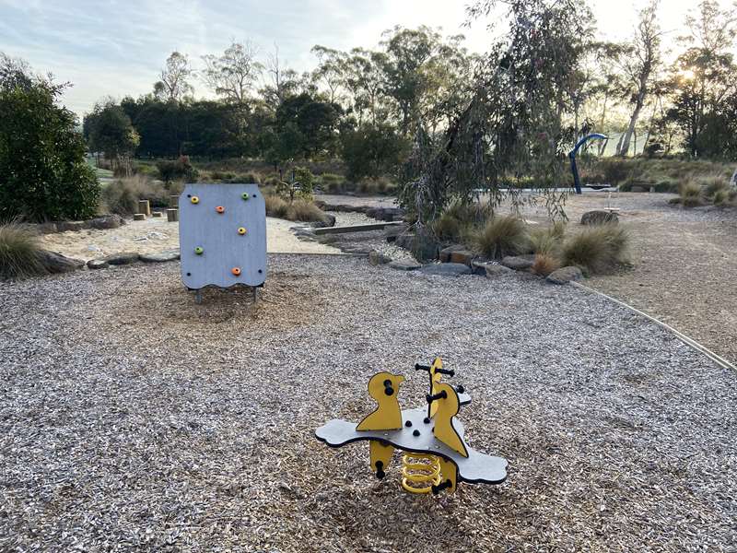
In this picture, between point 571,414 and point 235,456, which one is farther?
point 571,414

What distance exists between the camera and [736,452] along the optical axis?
2326 mm

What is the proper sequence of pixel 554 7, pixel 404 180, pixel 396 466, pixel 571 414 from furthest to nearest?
pixel 404 180, pixel 554 7, pixel 571 414, pixel 396 466

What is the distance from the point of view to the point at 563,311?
451 centimetres

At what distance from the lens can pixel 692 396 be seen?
2.87m

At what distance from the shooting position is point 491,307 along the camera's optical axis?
15.1 ft

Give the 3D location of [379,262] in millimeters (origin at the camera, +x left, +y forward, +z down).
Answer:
(-129, 6422, -174)

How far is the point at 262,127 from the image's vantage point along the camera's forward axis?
113ft

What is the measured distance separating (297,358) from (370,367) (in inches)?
19.1

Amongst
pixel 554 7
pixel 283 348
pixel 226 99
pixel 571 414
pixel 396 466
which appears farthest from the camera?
pixel 226 99

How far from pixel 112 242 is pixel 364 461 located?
6.42 meters

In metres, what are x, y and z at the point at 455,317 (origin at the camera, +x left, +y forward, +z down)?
(-0.71, 4.29, 0.33)

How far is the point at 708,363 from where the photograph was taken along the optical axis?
3.35 meters

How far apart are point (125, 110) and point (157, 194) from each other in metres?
27.0

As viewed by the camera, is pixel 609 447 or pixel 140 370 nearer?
pixel 609 447

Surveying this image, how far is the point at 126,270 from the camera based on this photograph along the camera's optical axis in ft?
19.2

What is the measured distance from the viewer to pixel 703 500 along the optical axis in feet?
6.53

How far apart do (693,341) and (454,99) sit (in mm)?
4215

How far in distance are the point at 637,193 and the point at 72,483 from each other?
62.4 feet

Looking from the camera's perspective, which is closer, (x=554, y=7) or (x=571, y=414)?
(x=571, y=414)

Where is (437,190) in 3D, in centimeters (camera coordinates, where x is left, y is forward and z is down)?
(-89, 685, -112)

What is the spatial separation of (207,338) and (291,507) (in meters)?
2.02

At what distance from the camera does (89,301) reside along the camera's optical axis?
15.0ft
